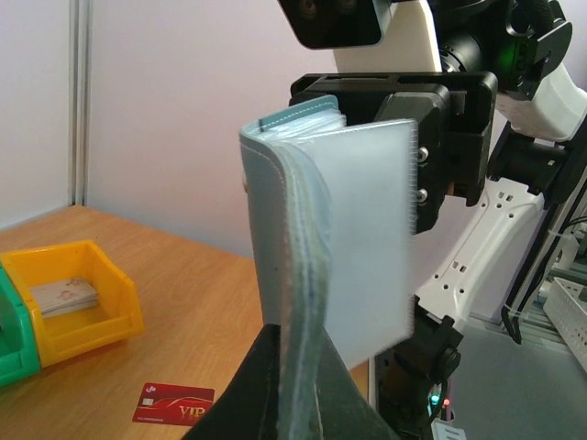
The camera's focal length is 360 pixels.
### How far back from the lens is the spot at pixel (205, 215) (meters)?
0.805 m.

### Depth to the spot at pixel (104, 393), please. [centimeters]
41.2 cm.

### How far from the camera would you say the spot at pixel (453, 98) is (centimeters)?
15.4 cm.

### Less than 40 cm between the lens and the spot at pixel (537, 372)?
No.

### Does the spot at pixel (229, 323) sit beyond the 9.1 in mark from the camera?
Yes.

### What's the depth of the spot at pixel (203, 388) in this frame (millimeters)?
448 mm.

